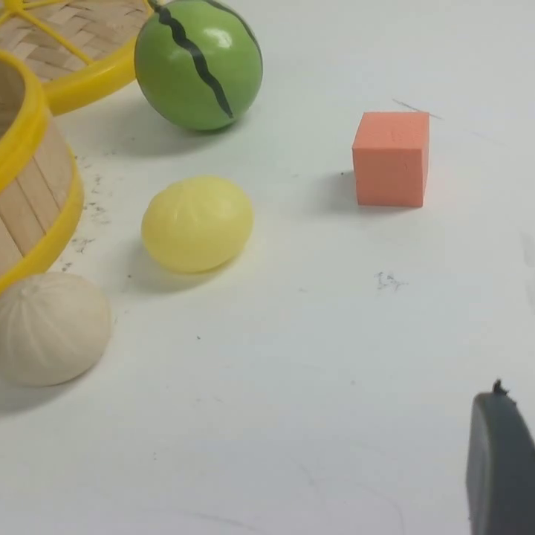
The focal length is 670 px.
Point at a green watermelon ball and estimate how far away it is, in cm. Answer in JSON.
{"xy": [199, 64], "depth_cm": 36.7}
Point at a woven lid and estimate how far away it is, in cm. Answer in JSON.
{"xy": [70, 38], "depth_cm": 48.8}
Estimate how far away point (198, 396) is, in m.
0.273
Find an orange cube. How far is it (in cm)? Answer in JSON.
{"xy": [391, 143], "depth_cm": 31.7}
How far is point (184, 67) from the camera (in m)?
0.368
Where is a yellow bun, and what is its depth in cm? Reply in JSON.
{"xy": [199, 214], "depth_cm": 30.5}
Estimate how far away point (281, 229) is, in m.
0.343
